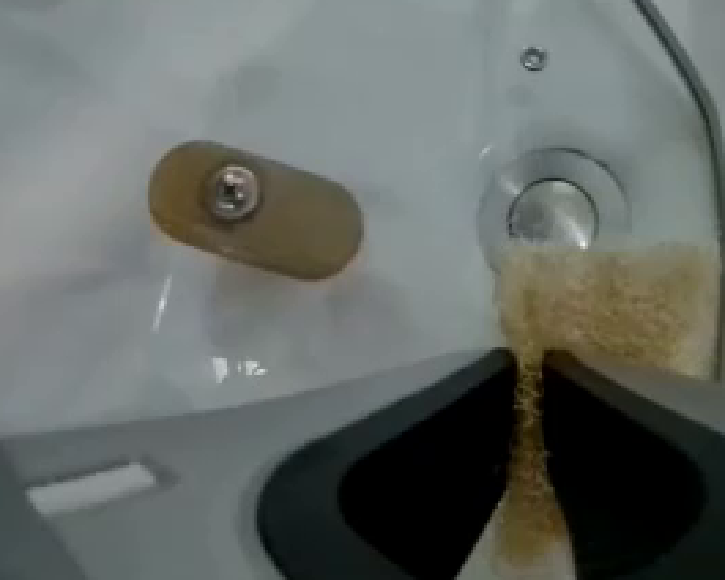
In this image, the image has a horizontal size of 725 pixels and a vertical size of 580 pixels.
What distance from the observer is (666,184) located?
12.1 centimetres

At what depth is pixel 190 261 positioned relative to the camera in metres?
0.20

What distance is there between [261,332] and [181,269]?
1.89 inches

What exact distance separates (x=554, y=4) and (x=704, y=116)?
8.7 cm

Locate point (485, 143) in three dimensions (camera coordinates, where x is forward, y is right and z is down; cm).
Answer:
(15.7, 4.8, -5.9)

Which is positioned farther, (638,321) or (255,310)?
(255,310)

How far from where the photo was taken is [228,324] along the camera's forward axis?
7.35 inches

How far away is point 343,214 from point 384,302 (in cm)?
4.1

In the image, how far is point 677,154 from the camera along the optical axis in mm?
117

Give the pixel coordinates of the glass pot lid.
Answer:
(299, 50)

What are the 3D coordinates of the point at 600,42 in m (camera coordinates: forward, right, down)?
(0.130, 0.094, -0.101)

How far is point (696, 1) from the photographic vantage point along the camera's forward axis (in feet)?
0.33

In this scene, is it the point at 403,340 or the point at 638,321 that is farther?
the point at 403,340

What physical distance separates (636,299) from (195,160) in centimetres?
14.5

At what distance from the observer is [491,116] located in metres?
0.16

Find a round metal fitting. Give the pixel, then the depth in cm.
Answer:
(548, 212), 14.6 cm

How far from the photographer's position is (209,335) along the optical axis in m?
0.19

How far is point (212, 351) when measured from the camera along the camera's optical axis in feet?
0.62
